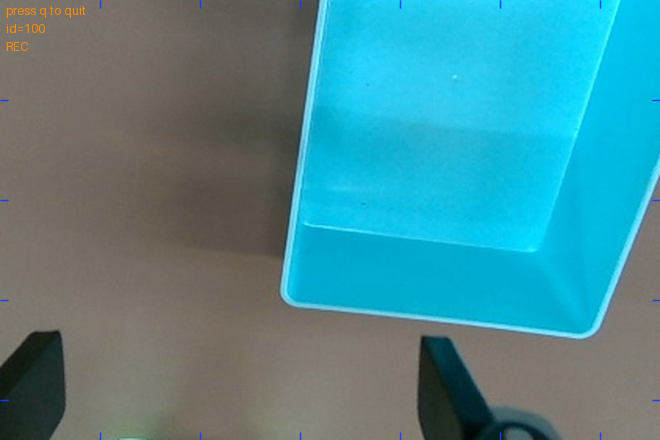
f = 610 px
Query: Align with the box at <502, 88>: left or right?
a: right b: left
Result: a
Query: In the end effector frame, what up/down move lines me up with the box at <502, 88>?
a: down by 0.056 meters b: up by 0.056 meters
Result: b
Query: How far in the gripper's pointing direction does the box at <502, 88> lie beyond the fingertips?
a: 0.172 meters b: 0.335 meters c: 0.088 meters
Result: b
